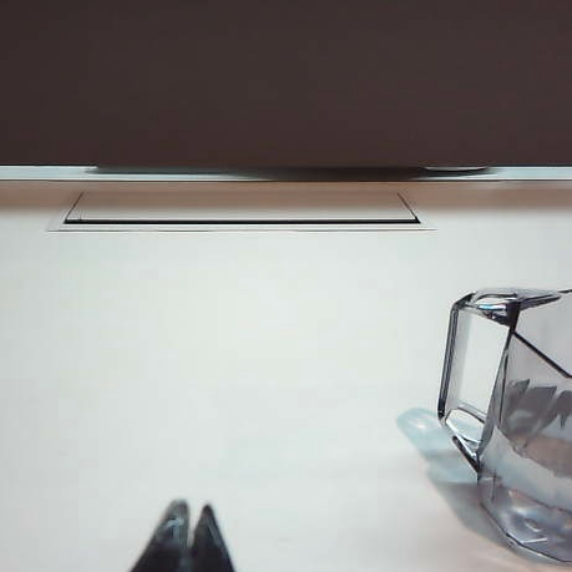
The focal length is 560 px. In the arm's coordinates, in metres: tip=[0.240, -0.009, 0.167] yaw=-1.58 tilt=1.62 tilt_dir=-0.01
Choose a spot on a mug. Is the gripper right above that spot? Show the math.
Mug: at (556, 425)
Going straight down, the gripper lands: below the image
Gap right in the image ≈ 0.128 m
Gap up in the image ≈ 0.111 m
Image right, in the arm's axes = (cos(yaw), sin(yaw)) = (cos(-1.58), sin(-1.58)) = (-0.009, -1.000)
Image up, in the arm's axes = (-sin(yaw), cos(yaw)) = (1.000, -0.009)
Move = gap right × image right + gap up × image up = 0.128 × (-0.009, -1.000) + 0.111 × (1.000, -0.009) = (0.110, -0.129) m
Goal = tip + move = (0.240, -0.009) + (0.110, -0.129) = (0.350, -0.138) m
Length of the move = √(0.110² + (-0.129)²) = 0.170 m
Lined up (within 0.02 m)? 0.170 ≥ 0.02, so no
